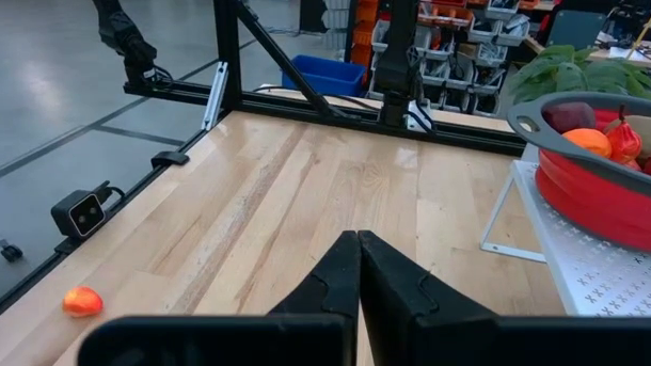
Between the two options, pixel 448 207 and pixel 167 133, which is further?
pixel 167 133

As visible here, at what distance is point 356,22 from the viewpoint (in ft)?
8.666

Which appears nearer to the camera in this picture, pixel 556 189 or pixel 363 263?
pixel 363 263

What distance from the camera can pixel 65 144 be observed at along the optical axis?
7.379 ft

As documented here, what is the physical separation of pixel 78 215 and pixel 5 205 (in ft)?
6.189

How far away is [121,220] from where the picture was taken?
0.471 meters

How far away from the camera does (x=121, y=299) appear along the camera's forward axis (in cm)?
37.0

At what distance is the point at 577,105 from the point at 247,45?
13.955 feet

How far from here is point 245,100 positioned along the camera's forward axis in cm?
80.1

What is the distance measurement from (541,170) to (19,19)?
612.2cm

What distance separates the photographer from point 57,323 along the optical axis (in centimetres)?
34.2

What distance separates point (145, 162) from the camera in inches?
84.43

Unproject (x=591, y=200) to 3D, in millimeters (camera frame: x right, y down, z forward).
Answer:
(214, 14, 276)

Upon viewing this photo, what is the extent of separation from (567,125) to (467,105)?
214.2 centimetres

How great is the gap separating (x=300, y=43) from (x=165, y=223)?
4.262 meters

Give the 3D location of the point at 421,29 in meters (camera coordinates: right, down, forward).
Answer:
(0.608, -0.980, 2.200)

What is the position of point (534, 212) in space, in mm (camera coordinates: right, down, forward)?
(199, 29, 328)

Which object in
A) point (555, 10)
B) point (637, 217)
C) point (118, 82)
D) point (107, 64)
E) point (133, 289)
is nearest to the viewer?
point (637, 217)

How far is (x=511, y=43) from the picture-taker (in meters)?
2.026

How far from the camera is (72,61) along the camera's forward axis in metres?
3.553

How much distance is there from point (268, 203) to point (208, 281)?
0.161 metres

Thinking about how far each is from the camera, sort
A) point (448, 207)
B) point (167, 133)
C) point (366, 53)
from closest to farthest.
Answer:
point (448, 207) → point (167, 133) → point (366, 53)

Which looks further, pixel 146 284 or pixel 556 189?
pixel 146 284
